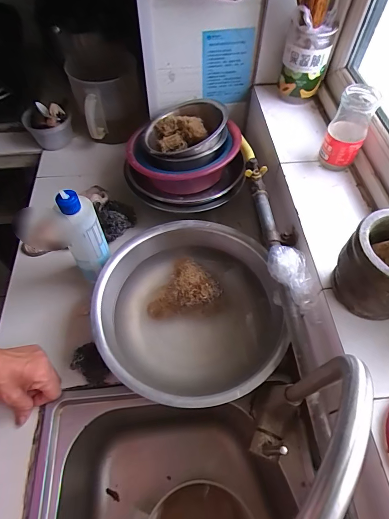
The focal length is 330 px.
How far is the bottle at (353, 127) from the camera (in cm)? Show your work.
Opposite edges: (367, 85), (330, 169)
Physical span ~ 14.9 cm
Apparent span = sqrt((367 - 330)**2 + (169 - 85)**2) = 92 px
Depth = focal length * physical span / apparent span = 330 * 14.9 / 92 = 53.4 cm
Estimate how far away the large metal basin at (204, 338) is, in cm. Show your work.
Opposite edges: (90, 317), (284, 317)
Physical span ~ 33.6 cm
Apparent span = 284 - 90 = 194 px
Depth = focal length * physical span / apparent span = 330 * 33.6 / 194 = 57.2 cm
